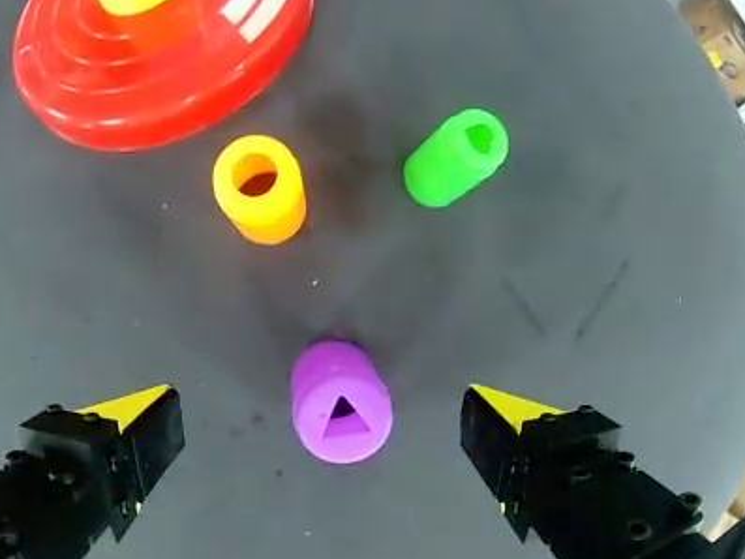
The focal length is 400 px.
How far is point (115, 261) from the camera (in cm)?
16.3
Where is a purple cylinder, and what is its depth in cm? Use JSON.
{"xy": [342, 396], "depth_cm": 11.4}
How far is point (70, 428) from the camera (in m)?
0.06
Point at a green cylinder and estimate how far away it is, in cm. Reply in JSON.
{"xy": [466, 149], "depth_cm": 12.3}
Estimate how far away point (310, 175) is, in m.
0.17
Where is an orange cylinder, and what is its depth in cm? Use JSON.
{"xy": [258, 173], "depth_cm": 12.8}
